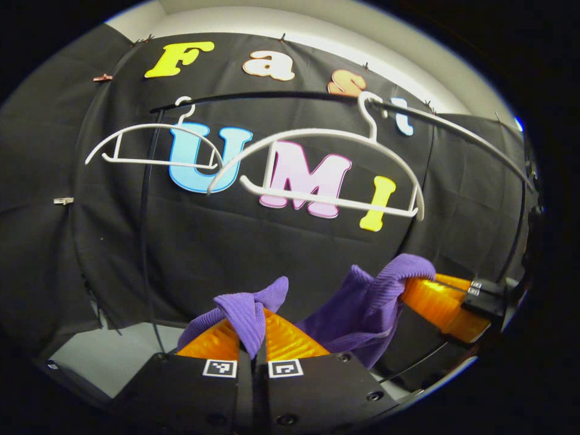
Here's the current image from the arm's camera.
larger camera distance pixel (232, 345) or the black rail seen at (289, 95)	black rail seen at (289, 95)
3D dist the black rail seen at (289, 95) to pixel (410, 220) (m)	1.105
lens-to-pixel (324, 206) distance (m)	0.798
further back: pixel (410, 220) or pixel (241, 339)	pixel (410, 220)
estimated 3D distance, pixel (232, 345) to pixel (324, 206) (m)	0.748
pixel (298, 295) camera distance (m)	0.905
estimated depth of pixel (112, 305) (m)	0.626
